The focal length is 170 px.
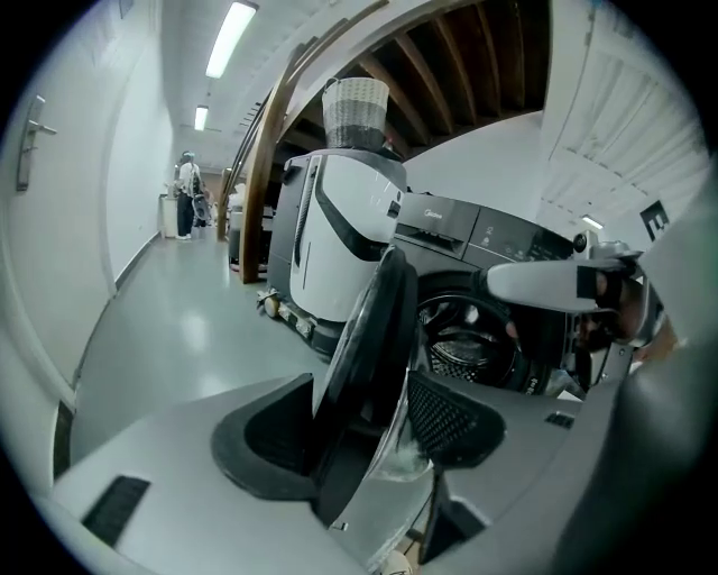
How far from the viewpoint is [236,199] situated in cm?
138.1

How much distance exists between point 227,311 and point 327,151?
1.22 m

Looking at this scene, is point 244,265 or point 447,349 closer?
point 447,349

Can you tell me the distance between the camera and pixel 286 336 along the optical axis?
3.295ft

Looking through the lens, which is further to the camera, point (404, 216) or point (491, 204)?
point (491, 204)

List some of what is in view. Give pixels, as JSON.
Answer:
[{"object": "woven basket", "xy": [356, 108]}]

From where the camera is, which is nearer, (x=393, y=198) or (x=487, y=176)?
(x=393, y=198)

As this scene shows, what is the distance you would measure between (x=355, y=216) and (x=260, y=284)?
1.25m

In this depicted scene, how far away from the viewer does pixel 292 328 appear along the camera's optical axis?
42.25 inches

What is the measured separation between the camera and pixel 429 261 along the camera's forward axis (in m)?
0.41

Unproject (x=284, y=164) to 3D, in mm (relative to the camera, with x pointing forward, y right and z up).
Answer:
(1310, -706, 1173)

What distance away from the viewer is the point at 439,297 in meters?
0.41

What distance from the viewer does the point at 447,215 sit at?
36.0cm

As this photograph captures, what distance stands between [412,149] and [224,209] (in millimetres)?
2991

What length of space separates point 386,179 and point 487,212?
51.7 cm

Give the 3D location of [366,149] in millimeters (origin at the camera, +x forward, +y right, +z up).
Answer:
(706, 34, 694)

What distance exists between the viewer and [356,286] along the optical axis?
81.1cm

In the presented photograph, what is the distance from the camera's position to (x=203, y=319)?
3.002 ft
